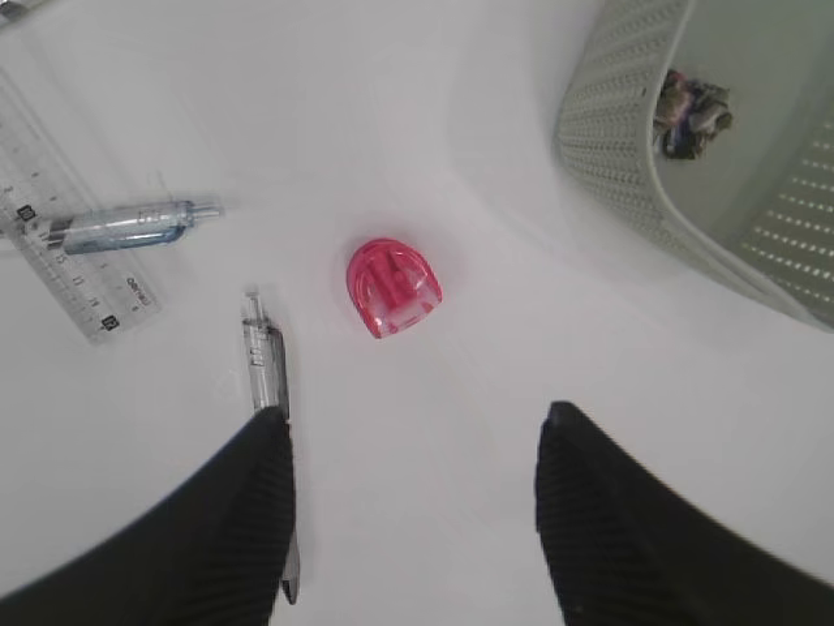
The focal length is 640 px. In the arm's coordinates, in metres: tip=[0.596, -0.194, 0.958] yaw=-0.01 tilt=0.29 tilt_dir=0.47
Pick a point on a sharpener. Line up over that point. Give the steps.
Sharpener: pixel (392, 286)
Spot straight below the gripper: (305, 238)
Offset right in the picture ≈ 0.035 m
Offset up in the picture ≈ -0.020 m
Picture right, in the arm's axes = (cos(yaw), sin(yaw)) = (cos(-0.01), sin(-0.01)) = (1.000, -0.010)
Picture up, in the arm's axes = (-sin(yaw), cos(yaw)) = (0.010, 1.000)
Move = offset right × picture right + offset up × picture up = 0.035 × (1.000, -0.010) + (-0.020) × (0.010, 1.000) = (0.035, -0.020) m
Goal = tip + move = (0.596, -0.194) + (0.035, -0.020) = (0.631, -0.214) m
Length of the move = √(0.035² + (-0.020)²) = 0.040 m
Already lined up (within 0.02 m)? 0.040 ≥ 0.02, so no
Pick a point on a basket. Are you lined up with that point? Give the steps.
Basket: pixel (614, 145)
Spot straight below the gripper: (305, 238)
Offset right in the picture ≈ 0.104 m
Offset up in the picture ≈ 0.042 m
Picture right, in the arm's axes = (cos(yaw), sin(yaw)) = (cos(-0.01), sin(-0.01)) = (1.000, -0.010)
Picture up, in the arm's axes = (-sin(yaw), cos(yaw)) = (0.010, 1.000)
Move = offset right × picture right + offset up × picture up = 0.104 × (1.000, -0.010) + 0.042 × (0.010, 1.000) = (0.104, 0.041) m
Goal = tip + move = (0.596, -0.194) + (0.104, 0.041) = (0.700, -0.153) m
Length of the move = √(0.104² + 0.041²) = 0.112 m
Lined up (within 0.02 m)? 0.112 ≥ 0.02, so no
